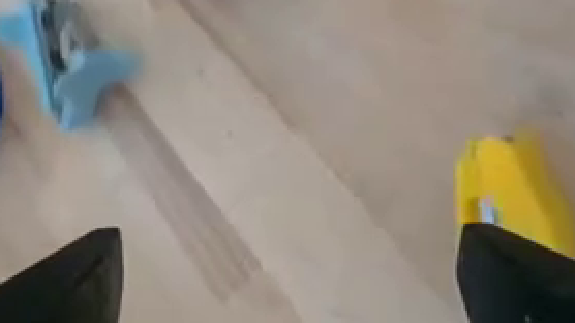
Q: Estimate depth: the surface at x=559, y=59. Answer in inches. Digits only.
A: 6.6
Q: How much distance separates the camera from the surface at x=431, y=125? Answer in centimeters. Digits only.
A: 19.0
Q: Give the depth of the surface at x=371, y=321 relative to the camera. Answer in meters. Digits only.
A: 0.212
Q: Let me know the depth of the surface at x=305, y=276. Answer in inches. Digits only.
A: 8.8
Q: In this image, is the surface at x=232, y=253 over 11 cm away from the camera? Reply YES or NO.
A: YES
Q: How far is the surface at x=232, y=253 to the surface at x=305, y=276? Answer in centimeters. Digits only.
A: 3.1
